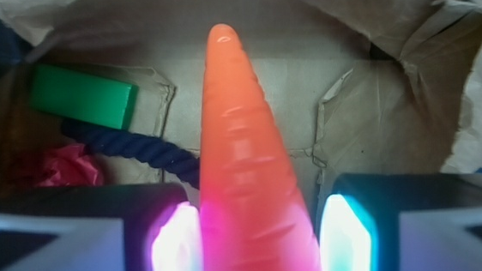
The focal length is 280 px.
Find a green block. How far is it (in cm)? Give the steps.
Pixel: (65, 93)
Edges: (32, 85), (133, 108)
Apparent size = √((133 - 32)² + (108 - 85)²) = 104 px
Physical size ≈ 6.2 cm
Depth = focal length · physical size / apparent size = 280 · 6.2 / 104 = 16.7 cm
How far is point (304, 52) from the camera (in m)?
0.198
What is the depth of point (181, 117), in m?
0.188
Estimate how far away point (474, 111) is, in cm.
10.3
